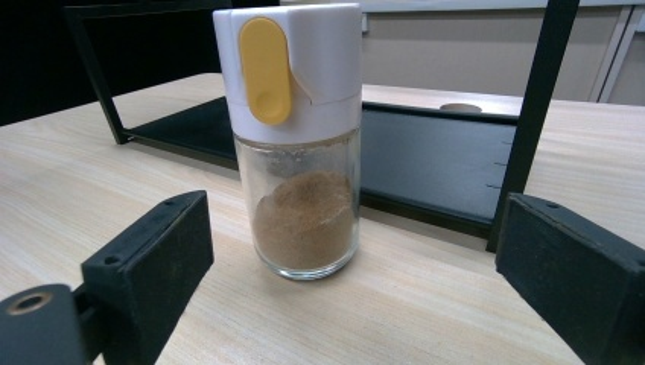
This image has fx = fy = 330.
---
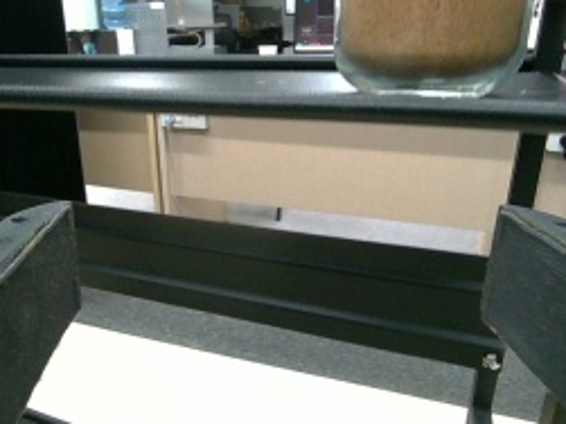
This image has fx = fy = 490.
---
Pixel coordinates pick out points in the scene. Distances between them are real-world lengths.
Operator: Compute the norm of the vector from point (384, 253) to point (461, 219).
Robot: The Euclidean distance from point (384, 253) to point (461, 219) measures 136.5 centimetres.
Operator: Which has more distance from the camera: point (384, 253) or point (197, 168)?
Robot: Measured from the camera, the farther of point (197, 168) and point (384, 253) is point (197, 168).
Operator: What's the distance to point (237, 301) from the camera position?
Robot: From the look of it, point (237, 301) is 26.0 centimetres from the camera.
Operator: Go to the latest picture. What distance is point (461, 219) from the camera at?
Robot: Seen from the camera, point (461, 219) lies at a depth of 150.9 centimetres.
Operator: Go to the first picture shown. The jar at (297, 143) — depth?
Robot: The depth of the jar at (297, 143) is 15.6 centimetres.
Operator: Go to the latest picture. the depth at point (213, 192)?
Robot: Looking through the camera, point (213, 192) is about 173.9 centimetres away.
